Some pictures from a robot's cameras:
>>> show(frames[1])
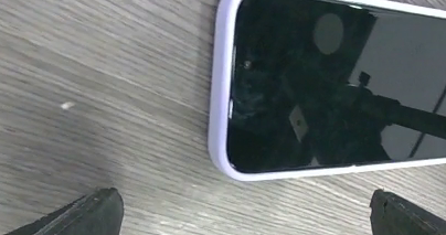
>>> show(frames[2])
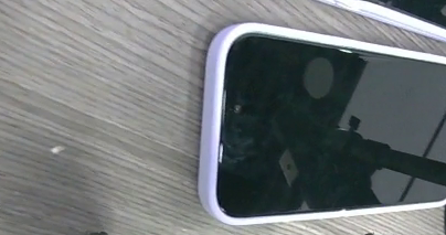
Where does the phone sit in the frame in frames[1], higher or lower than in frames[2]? Higher.
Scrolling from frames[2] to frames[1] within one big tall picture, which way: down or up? Down.
